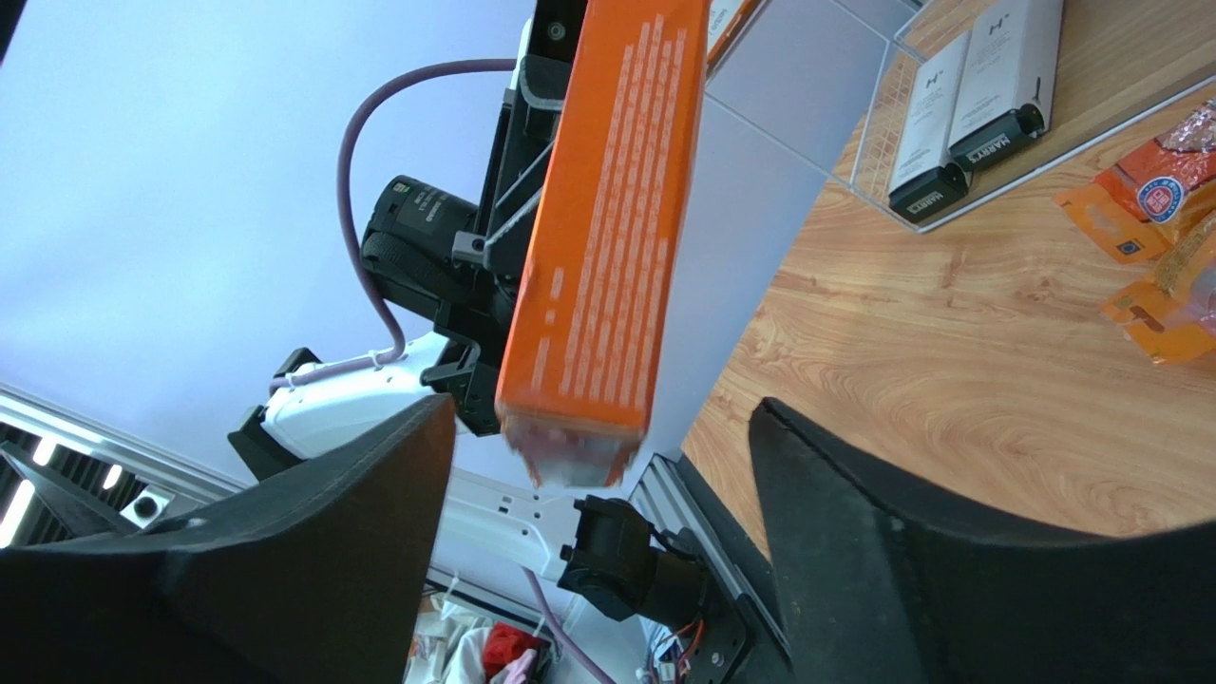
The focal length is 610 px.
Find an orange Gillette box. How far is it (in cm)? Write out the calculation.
Position in the image: (580, 359)
Endpoints: (534, 227), (674, 252)
Size in pixels = √((674 − 534)² + (252 − 227)²) = 142 px
Physical size ≈ 2.3 cm
Distance = focal length × physical size / size in pixels = 610 × 2.3 / 142 = 9.9 cm
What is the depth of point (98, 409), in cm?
79.1
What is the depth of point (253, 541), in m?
0.068
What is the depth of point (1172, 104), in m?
0.369
